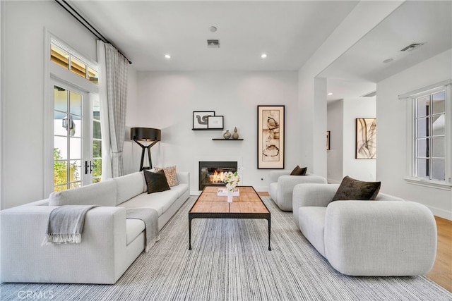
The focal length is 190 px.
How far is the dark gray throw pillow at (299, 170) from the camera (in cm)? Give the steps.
Endpoints: (290, 172), (306, 172)
Real size: about 30.5 cm
Size in pixels = 306 - 290 = 16 px
Distance from the camera = focal length * real size / size in pixels = 190 * 30.5 / 16 = 362.2 cm
